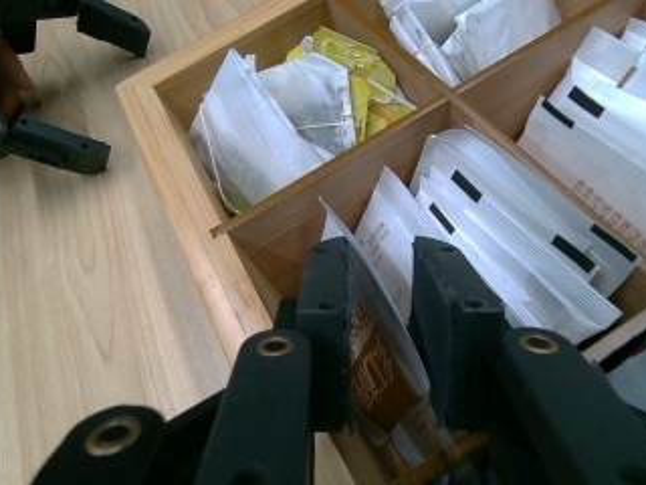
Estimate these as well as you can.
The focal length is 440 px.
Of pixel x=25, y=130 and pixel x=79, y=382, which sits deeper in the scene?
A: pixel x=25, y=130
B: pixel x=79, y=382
A: pixel x=25, y=130
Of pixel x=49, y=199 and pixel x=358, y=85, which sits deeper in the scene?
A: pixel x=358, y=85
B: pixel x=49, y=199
B: pixel x=49, y=199
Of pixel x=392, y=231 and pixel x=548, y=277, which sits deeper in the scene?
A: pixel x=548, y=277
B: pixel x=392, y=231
B: pixel x=392, y=231
